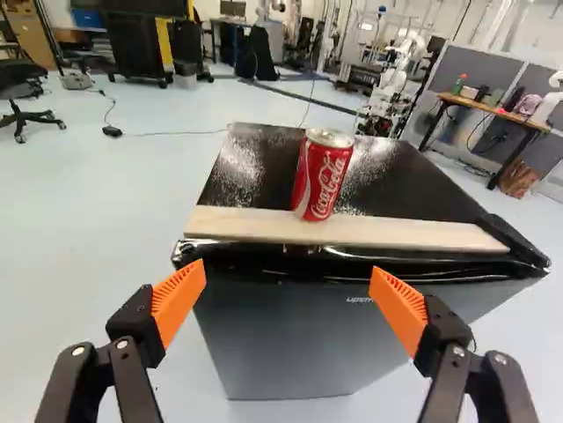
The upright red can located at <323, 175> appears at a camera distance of 0.234 m.
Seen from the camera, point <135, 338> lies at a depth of 0.110 m.
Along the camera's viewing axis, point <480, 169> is 2.770 m out.
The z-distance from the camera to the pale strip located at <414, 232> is 0.291 m.
